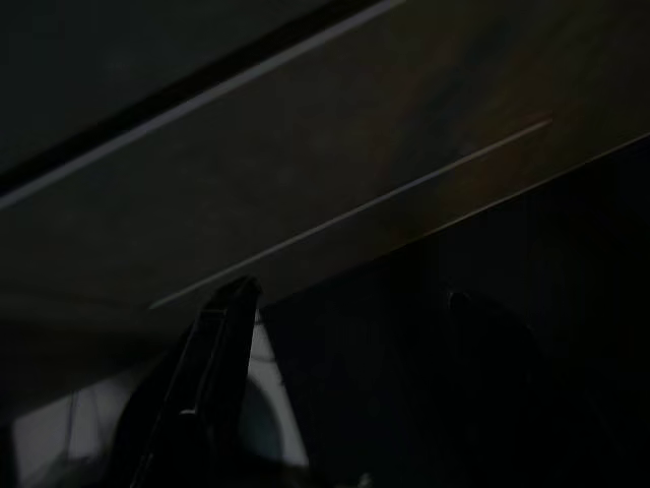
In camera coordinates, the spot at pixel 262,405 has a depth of 738 millimetres.
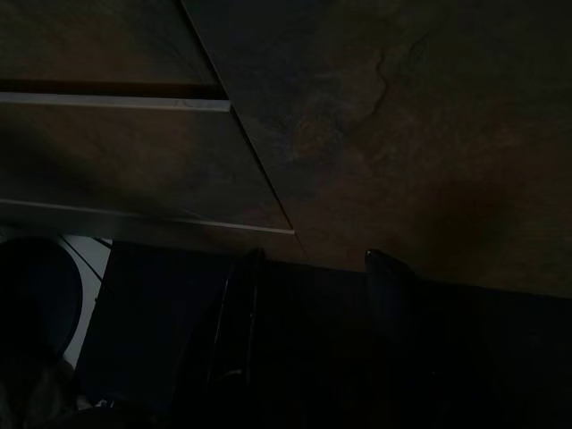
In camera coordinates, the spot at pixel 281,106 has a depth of 167 millimetres.
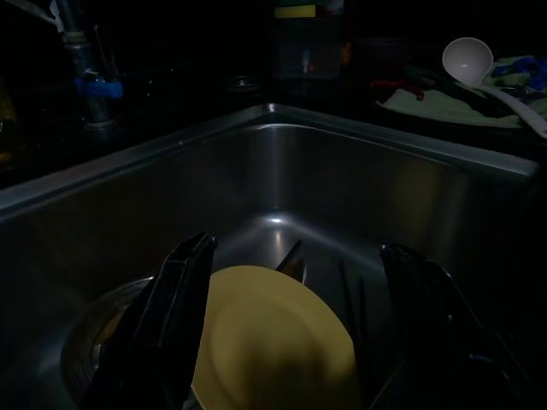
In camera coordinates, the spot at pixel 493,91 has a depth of 469 millimetres.
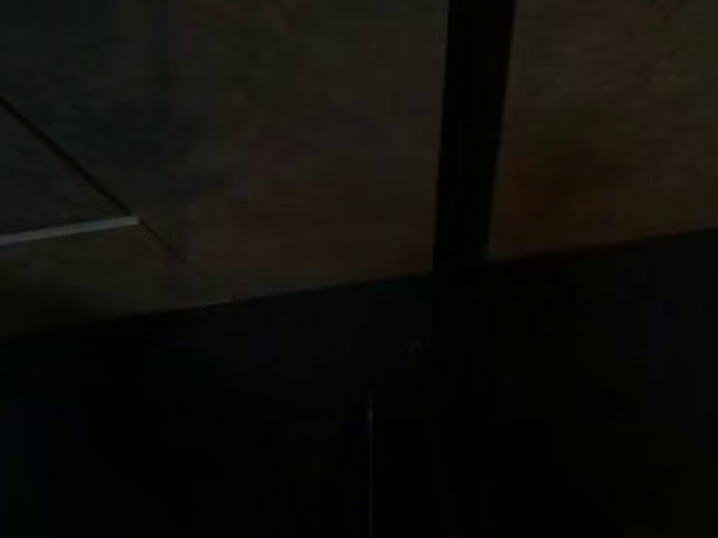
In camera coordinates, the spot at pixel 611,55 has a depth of 277 millimetres.
